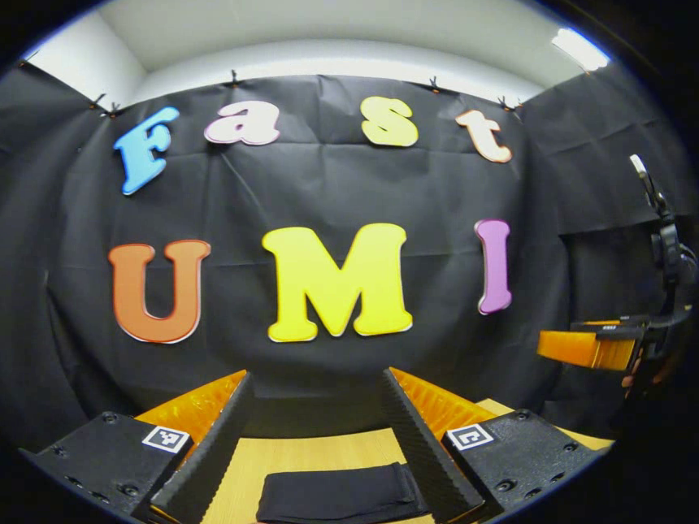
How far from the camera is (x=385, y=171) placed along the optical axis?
24.67 inches

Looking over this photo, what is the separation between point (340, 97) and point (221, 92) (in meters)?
0.357

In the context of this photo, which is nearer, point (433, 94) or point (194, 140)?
point (194, 140)

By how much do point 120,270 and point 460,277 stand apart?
880mm

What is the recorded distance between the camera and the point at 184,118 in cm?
52.0

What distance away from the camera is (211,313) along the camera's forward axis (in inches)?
20.44

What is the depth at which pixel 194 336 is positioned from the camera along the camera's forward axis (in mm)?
502

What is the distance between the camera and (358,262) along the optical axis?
59.2cm

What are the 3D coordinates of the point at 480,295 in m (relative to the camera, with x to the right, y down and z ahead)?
(0.367, 0.102, 0.654)

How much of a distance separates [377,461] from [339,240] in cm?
57.6

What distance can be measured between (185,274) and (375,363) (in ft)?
1.688

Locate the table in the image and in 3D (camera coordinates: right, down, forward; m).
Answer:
[307,460], at (-0.076, 0.498, 0.411)

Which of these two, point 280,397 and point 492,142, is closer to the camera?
point 280,397

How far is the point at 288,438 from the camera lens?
0.519 meters

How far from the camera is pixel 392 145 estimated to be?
2.081ft

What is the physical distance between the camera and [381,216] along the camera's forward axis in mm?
614

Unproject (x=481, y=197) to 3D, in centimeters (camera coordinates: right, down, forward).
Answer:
(39.6, -21.5, 68.1)
